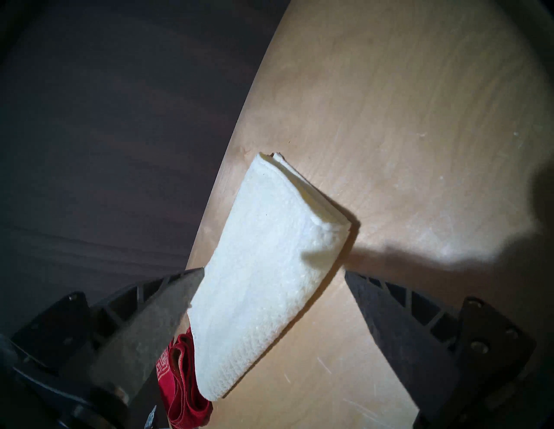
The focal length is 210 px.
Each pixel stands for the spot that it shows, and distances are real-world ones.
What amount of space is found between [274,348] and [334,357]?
8.0cm

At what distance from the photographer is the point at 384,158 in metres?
0.15

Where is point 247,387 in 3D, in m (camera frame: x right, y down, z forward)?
(-0.033, 0.213, 0.230)

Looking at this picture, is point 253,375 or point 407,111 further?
point 253,375

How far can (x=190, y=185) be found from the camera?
993 millimetres

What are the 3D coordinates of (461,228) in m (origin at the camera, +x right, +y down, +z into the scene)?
(0.101, 0.008, 0.100)

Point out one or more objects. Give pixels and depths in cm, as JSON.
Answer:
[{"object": "cream towel", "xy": [269, 269], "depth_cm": 20.5}]

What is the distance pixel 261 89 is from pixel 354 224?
310 millimetres

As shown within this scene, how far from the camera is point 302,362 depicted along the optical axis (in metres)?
0.17

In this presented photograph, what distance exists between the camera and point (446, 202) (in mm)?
109

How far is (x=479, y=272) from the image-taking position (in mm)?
88

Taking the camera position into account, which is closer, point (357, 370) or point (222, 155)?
point (357, 370)

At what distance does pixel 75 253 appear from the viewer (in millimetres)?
898

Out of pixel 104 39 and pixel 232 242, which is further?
pixel 104 39

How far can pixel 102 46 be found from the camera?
567mm

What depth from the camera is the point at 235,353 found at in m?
0.21

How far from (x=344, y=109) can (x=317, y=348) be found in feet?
0.69

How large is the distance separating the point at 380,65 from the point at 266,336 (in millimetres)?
265
